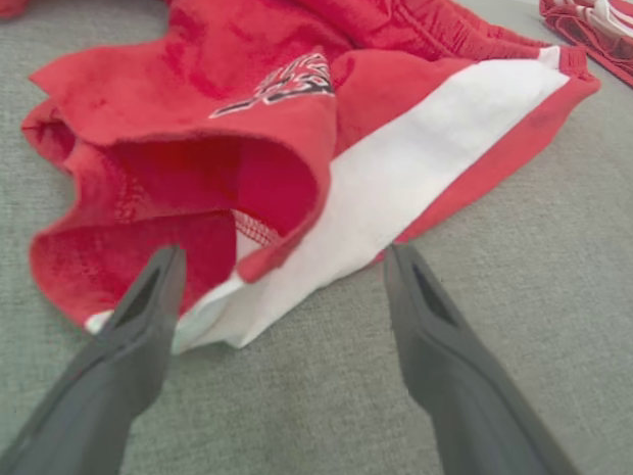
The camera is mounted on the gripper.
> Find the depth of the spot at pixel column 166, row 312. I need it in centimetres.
9.0 cm.
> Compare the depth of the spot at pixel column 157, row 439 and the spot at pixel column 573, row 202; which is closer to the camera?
The spot at pixel column 157, row 439.
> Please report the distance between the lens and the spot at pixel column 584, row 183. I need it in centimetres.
28.1 cm.
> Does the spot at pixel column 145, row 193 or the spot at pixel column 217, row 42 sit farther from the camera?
The spot at pixel column 217, row 42.
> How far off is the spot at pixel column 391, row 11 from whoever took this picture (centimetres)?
23.7 cm.
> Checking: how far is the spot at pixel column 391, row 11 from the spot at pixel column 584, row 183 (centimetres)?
14.3 cm.
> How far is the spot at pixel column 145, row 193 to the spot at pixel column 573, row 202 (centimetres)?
22.0 cm.
